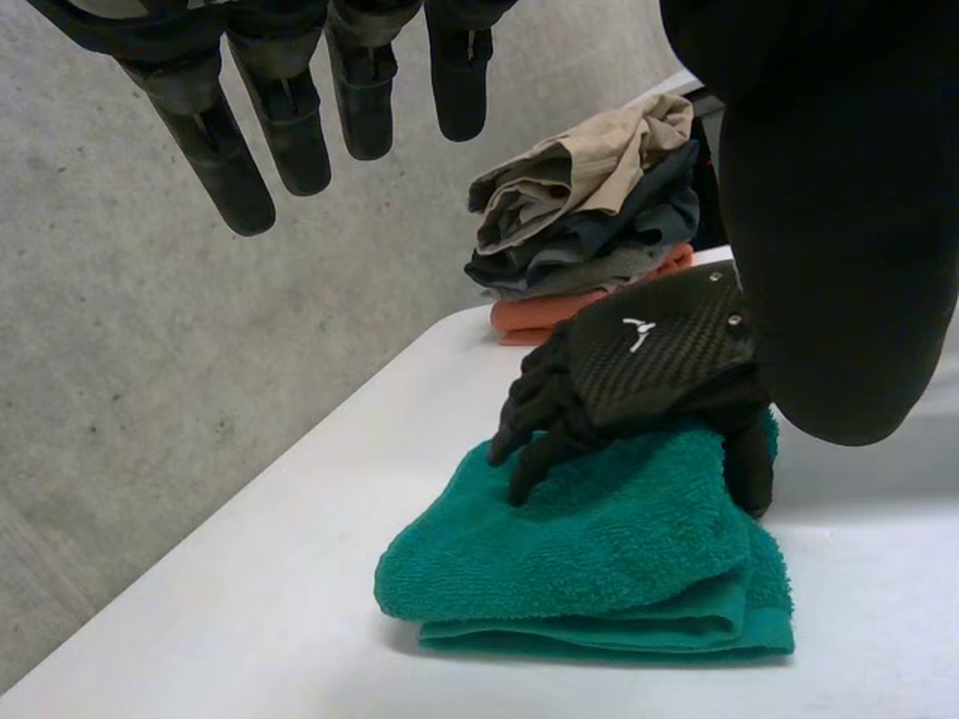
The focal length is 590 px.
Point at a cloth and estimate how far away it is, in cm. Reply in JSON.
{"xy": [585, 168], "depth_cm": 55.3}
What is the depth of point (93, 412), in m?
0.593
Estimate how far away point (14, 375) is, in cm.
54.5
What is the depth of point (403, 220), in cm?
98.2
